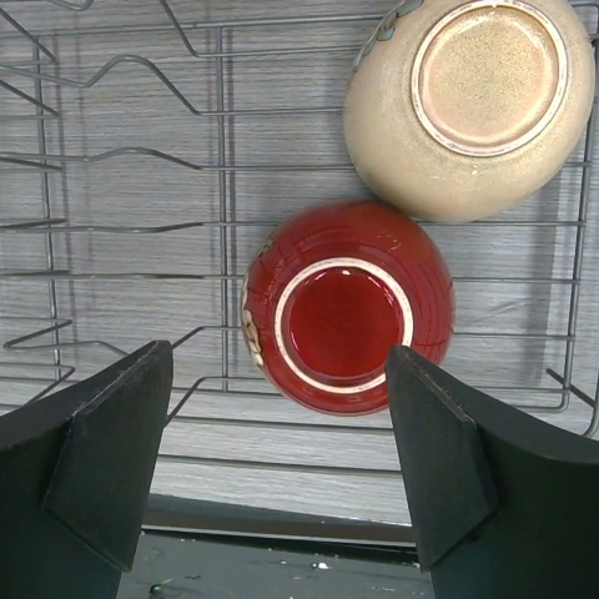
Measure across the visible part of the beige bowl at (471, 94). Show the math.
Actual span ≈ 10.1 cm
Opposite edges: (345, 111), (589, 111)
Span in the image = 589 - 345 = 244 px
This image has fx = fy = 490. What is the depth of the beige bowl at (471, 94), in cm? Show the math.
Depth = focal length * actual span / span in the image = 490 * 10.1 / 244 = 20.3 cm
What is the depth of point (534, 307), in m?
0.280
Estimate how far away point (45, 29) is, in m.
0.293
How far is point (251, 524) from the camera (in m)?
0.331
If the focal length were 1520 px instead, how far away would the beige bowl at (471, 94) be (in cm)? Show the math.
Depth = focal length * actual span / span in the image = 1520 * 10.1 / 244 = 62.9 cm
